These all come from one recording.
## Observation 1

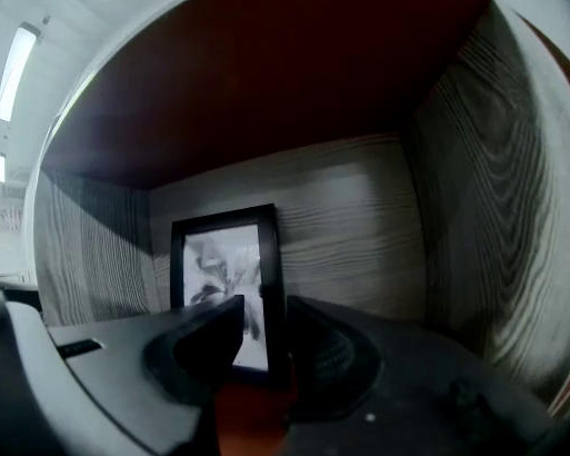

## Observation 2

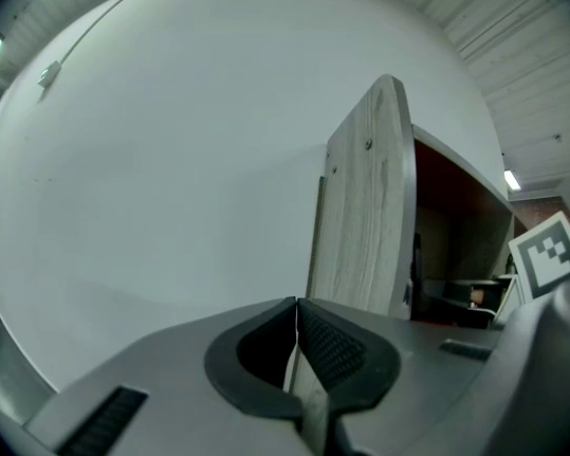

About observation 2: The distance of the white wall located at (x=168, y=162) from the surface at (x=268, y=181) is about 13.2 cm.
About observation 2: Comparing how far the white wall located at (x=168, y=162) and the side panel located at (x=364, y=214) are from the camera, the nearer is the side panel.
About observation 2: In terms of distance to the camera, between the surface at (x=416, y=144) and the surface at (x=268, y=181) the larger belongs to the surface at (x=268, y=181).
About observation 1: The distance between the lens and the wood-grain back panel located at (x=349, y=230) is 14.3 cm.
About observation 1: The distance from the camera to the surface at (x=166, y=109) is 6.5 cm.
